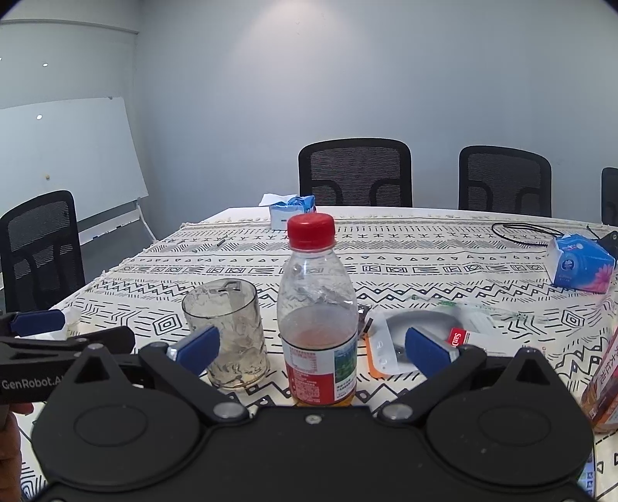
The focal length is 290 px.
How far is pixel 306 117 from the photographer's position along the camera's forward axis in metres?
1.634

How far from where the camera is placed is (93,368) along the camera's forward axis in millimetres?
65

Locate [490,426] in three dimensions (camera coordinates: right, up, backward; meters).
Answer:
(0.037, -0.035, -0.046)

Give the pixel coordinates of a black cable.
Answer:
[529,232]

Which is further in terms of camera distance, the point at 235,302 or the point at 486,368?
the point at 235,302

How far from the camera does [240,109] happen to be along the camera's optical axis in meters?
1.700

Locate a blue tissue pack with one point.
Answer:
(581, 267)

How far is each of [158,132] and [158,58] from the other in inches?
26.12

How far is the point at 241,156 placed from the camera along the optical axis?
1816 millimetres

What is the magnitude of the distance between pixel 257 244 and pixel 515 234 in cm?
69.0

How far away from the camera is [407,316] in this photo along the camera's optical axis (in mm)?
363

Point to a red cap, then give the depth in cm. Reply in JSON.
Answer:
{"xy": [311, 230], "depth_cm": 19.1}

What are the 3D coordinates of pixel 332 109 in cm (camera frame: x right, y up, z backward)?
(10.8, 91.6, -158.3)

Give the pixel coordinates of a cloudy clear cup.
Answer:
(228, 332)

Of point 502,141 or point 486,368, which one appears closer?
point 486,368

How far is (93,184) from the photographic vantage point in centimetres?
145.8

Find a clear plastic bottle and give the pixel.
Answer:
(318, 309)

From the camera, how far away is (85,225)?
1444 mm

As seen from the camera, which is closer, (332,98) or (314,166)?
(314,166)

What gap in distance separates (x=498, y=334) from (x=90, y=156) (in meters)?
2.217

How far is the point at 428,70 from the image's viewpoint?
1335 millimetres

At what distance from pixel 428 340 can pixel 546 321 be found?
0.359 m
